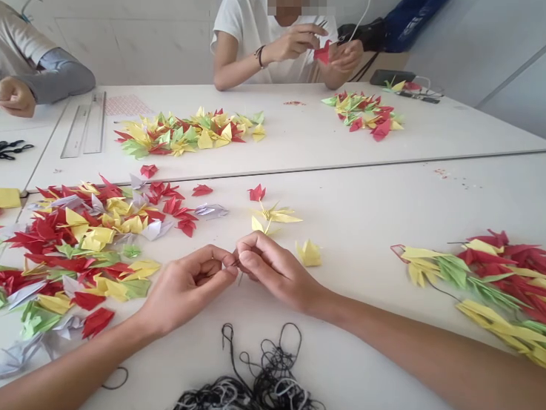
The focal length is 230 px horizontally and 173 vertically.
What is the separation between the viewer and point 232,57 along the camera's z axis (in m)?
0.749

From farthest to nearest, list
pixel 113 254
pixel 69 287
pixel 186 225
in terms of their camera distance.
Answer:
pixel 186 225, pixel 113 254, pixel 69 287

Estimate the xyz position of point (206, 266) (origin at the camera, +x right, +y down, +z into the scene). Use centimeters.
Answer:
(-7.3, 9.2, 24.6)

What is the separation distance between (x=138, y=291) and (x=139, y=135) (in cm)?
41.5

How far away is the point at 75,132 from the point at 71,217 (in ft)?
1.167

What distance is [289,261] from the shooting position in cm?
25.3

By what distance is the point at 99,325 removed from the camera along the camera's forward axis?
20.4 centimetres

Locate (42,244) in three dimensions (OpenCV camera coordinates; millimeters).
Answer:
(-308, 71, 256)

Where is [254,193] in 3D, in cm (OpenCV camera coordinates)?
(-3.3, -2.4, 41.2)

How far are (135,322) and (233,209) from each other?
0.248 m

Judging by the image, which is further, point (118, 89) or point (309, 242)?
point (118, 89)

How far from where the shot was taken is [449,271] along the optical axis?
14.73 inches

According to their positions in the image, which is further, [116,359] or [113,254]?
[113,254]

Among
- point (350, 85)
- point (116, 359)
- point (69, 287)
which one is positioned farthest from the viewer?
point (350, 85)

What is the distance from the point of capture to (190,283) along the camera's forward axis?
0.215 m

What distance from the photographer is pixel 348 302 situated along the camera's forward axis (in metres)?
0.265

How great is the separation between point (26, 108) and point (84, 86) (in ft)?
0.899

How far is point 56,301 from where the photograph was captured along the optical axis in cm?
21.0

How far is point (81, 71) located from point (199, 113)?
1.365ft

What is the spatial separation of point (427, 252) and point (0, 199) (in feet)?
2.160

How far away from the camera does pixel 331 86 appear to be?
895 mm

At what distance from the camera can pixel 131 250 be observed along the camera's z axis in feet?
0.887

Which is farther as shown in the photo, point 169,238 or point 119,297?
point 169,238
